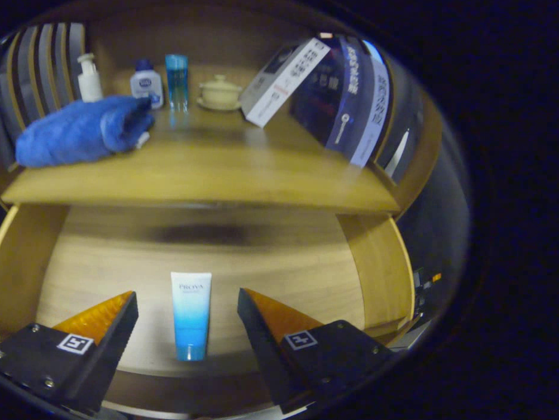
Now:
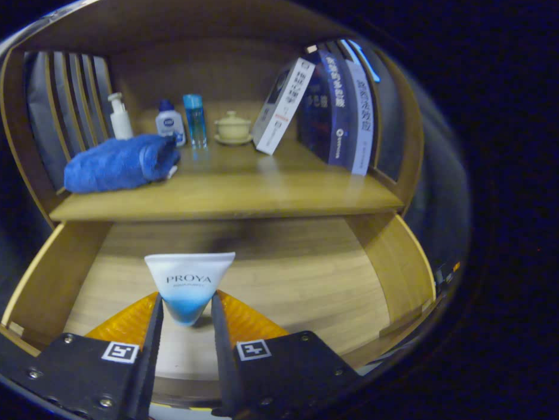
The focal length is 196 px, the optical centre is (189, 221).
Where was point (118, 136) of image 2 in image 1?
[85, 98]
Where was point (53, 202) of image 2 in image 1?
[3, 181]
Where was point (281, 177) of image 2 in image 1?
[271, 157]
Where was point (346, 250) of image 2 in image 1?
[330, 242]
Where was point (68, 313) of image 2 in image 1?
[36, 304]
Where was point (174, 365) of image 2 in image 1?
[150, 362]
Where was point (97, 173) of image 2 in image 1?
[50, 145]
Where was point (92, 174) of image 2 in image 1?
[46, 146]
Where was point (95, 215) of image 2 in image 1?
[48, 198]
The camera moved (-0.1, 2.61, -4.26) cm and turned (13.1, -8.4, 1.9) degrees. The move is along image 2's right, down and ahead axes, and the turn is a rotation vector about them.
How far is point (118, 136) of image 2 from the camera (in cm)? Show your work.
Same point in image 1: (85, 98)
Lens distortion: too large to triangulate
Estimated depth ≈ 37.6 cm
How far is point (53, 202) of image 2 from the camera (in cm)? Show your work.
Same point in image 1: (3, 181)
Lens distortion: too large to triangulate
Estimated depth ≈ 24.6 cm
